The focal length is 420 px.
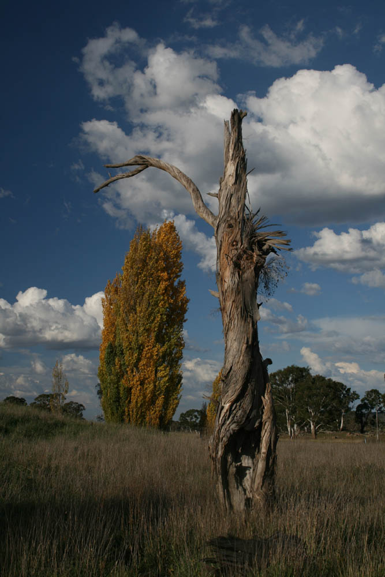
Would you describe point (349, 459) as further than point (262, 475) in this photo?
Yes

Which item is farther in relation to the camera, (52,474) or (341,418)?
(341,418)

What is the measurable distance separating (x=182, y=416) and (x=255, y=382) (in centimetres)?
6568

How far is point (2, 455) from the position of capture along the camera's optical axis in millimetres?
9242

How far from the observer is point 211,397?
5980 millimetres

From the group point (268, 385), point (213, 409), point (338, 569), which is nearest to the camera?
point (338, 569)

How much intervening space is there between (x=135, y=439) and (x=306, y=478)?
6282 mm

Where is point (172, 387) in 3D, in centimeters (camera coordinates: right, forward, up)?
(-92, 1925, -450)

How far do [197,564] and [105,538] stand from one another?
115cm

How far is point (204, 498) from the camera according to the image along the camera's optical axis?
6238 millimetres

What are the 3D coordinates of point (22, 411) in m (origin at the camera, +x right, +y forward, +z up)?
(-6.46, 16.06, -4.67)

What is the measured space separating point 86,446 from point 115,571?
7.63 m

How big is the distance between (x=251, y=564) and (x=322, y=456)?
1030cm

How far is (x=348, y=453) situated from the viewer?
15125mm

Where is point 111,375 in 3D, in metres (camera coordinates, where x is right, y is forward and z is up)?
(-3.58, 18.78, -3.85)

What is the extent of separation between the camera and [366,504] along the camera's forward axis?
6.12 m

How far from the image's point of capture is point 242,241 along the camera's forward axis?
5.81 metres

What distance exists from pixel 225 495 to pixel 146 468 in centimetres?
313

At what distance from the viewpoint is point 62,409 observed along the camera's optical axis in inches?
925

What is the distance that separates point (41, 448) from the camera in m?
10.2

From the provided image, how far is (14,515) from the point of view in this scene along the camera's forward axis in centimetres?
525

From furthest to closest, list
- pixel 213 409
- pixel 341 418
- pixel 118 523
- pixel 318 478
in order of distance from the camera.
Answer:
pixel 341 418, pixel 213 409, pixel 318 478, pixel 118 523

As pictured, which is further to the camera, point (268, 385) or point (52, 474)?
point (52, 474)
